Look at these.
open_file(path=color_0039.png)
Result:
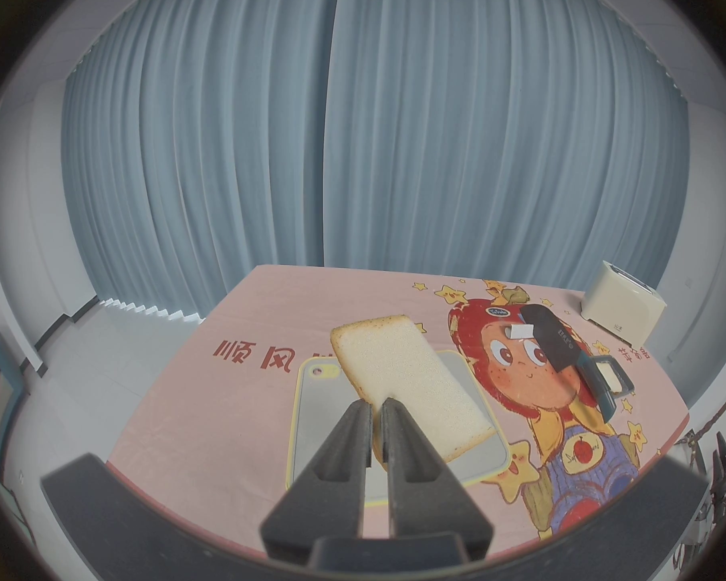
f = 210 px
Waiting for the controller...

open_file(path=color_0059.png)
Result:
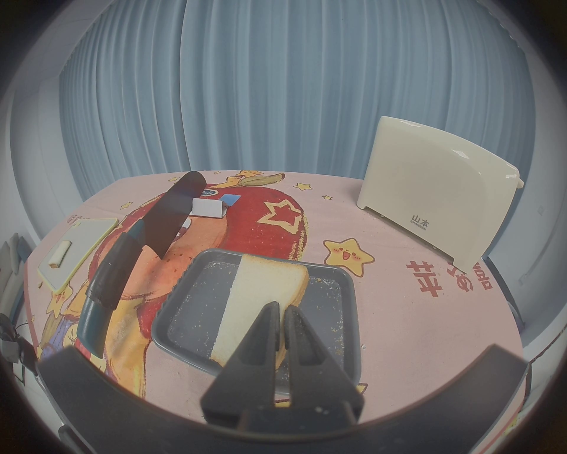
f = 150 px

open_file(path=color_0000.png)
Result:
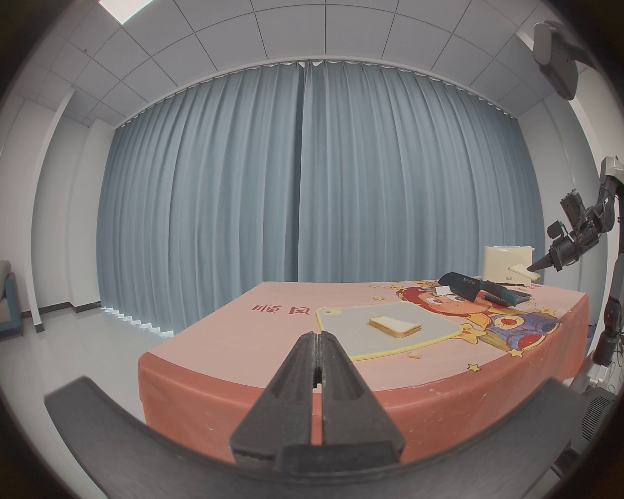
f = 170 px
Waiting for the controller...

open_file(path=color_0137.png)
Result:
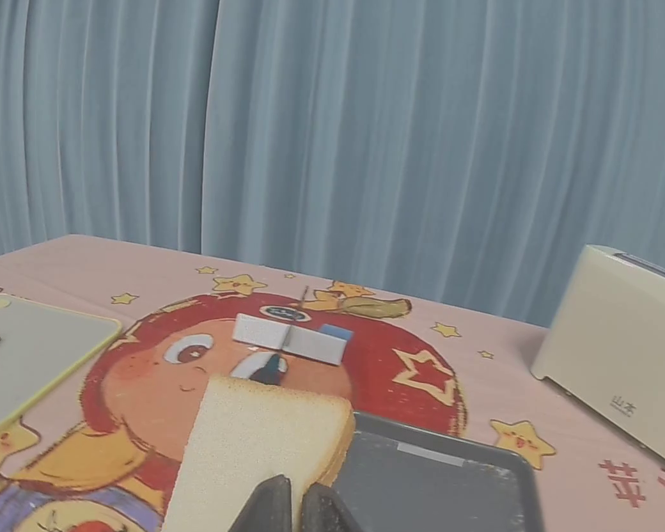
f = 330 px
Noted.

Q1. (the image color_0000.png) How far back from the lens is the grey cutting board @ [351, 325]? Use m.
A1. ~0.304 meters

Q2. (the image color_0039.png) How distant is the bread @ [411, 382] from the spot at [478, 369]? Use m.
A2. ~0.277 meters

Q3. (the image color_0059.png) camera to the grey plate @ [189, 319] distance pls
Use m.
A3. ~0.102 meters

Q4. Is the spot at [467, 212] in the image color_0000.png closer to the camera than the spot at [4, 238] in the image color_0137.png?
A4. Yes

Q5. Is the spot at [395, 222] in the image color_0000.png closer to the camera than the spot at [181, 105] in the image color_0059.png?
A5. No

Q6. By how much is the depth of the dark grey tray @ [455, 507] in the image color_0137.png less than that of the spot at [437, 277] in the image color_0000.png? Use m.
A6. 1.007 meters

